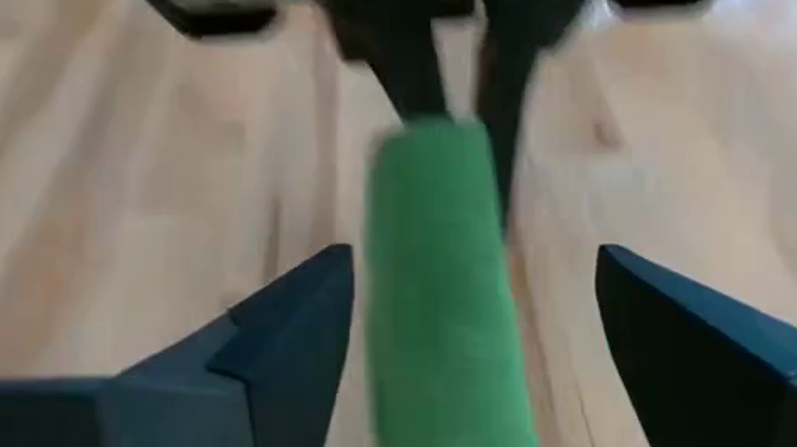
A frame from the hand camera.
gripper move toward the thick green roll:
0.5 centimeters to the left, then 4.0 centimeters down, then 0.2 centimeters forward
